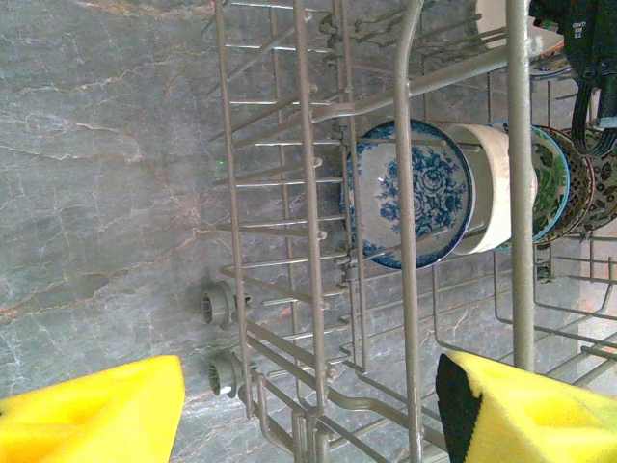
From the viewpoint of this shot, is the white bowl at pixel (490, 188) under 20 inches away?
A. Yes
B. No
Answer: A
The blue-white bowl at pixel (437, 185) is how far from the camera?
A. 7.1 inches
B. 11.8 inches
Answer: B
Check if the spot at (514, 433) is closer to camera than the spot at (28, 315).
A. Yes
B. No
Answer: A
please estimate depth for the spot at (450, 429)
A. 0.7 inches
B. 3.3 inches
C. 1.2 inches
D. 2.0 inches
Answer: B
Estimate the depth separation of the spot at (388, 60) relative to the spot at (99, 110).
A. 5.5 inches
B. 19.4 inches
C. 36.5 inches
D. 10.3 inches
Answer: A
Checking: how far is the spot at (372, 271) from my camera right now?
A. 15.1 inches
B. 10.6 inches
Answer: A
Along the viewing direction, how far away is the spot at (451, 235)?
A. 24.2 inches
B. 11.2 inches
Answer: B
